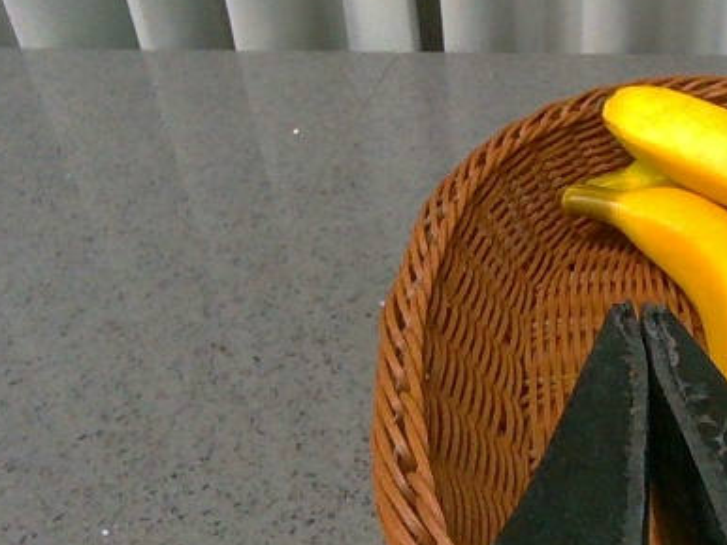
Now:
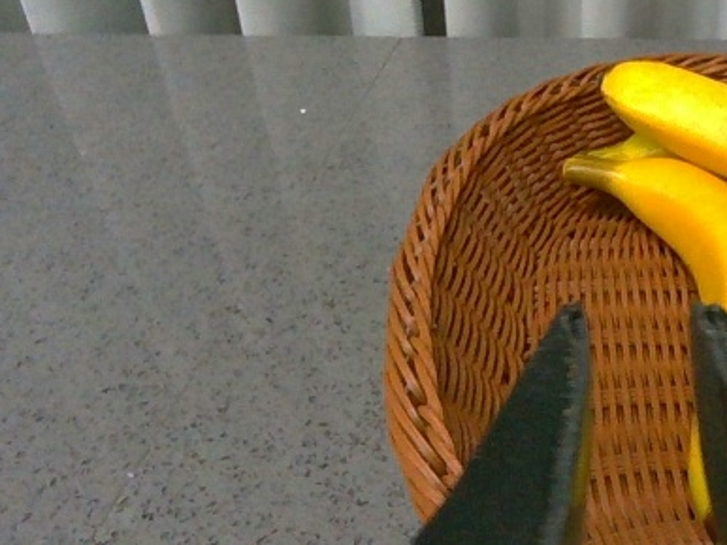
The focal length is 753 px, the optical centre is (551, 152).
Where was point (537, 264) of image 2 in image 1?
[536, 299]
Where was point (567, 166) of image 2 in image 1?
[567, 196]
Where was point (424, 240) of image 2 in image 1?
[417, 281]
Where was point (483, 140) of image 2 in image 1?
[479, 169]
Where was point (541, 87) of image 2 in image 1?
[540, 112]
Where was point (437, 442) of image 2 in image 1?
[427, 515]
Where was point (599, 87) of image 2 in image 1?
[600, 113]
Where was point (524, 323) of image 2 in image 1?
[522, 364]
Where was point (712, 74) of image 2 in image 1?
[717, 98]
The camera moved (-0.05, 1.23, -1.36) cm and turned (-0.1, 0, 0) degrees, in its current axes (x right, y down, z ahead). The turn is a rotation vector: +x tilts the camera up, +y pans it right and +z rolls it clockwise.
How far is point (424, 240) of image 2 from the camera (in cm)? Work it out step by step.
In image 1: (417, 281)
Lens distortion: small
Without the rotation = (417, 281) rotated by (0.1, 0, 0) degrees = (417, 280)
Parallax in y = 280 - 240 = 40 px
Pixels from centre = 280 - 152 = 128 px
Depth = (focal length × move down - pixels from centre × move ahead) / parallax = (753 × 1.23 - 128 × (-1.36)) / 40 = (926.19 - (-174.08)) / 40 = 1100.27 / 40 = 27.5 cm
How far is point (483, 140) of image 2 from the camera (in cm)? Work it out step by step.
In image 1: (479, 169)
Lens distortion: small
Without the rotation = (479, 169) rotated by (0.1, 0, 0) degrees = (479, 168)
Parallax in y = 168 - 140 = 28 px
Pixels from centre = 168 - 152 = 16 px
Depth = (focal length × move down - pixels from centre × move ahead) / parallax = (753 × 1.23 - 16 × (-1.36)) / 28 = (926.19 - (-21.76)) / 28 = 947.95 / 28 = 33.9 cm
